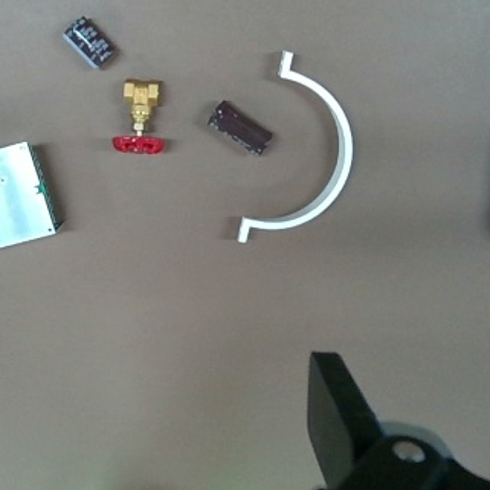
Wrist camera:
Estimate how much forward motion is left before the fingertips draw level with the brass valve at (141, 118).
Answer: ~433 millimeters
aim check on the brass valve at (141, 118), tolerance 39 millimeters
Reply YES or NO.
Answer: NO
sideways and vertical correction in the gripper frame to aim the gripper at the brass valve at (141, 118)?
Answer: left by 20 millimeters and up by 67 millimeters
